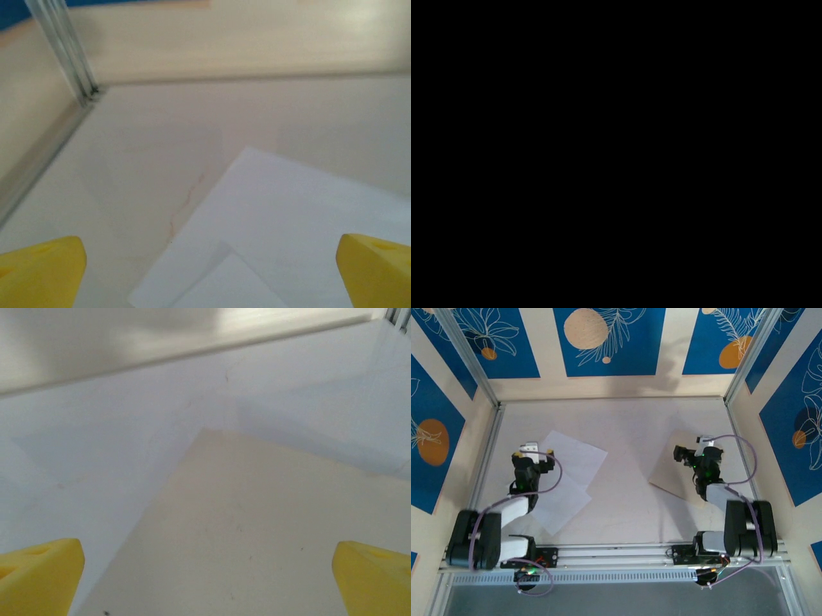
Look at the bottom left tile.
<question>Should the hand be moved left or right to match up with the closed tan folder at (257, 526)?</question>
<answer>right</answer>
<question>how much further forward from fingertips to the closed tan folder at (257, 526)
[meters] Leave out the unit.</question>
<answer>0.094</answer>
